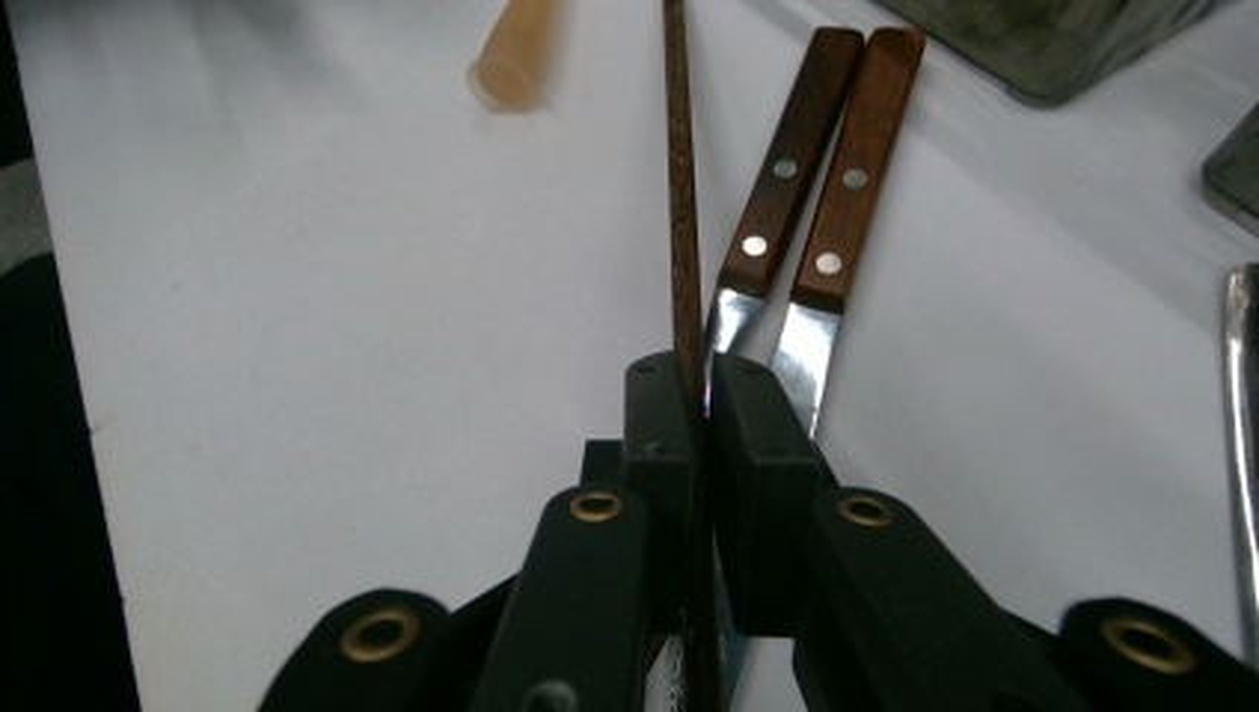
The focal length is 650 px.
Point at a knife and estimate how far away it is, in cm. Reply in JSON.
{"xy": [895, 48], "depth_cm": 18.3}
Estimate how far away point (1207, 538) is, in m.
0.124
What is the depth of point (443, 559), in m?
0.140
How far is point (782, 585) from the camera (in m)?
0.073
